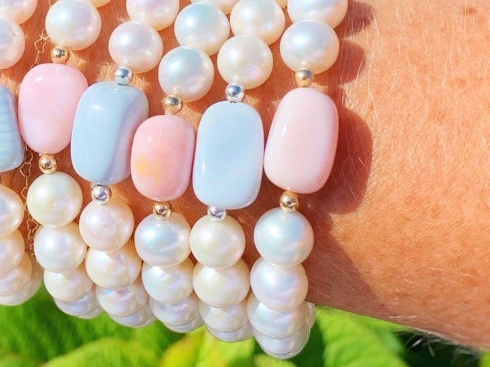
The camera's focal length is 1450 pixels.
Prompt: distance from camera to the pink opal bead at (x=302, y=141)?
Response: It's 23.8 centimetres away.

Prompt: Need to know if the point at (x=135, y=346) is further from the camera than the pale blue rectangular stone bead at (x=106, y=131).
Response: Yes.

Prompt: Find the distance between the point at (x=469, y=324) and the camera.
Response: 24.5 centimetres from the camera.

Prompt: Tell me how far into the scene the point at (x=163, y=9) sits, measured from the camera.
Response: Maybe 25.3 centimetres.

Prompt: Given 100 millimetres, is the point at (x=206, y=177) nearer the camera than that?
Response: No.

